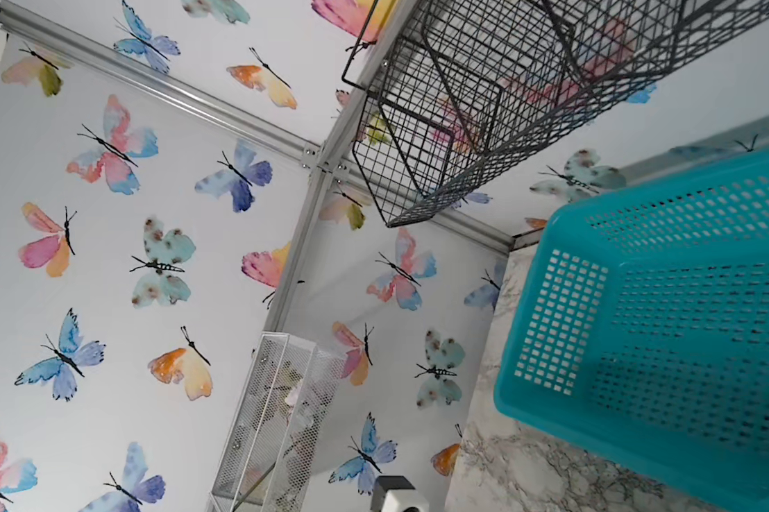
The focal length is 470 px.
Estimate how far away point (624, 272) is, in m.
0.594
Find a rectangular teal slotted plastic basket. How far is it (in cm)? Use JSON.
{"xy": [702, 343], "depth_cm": 47.7}
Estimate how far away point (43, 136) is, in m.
0.767
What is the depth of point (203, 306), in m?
0.828
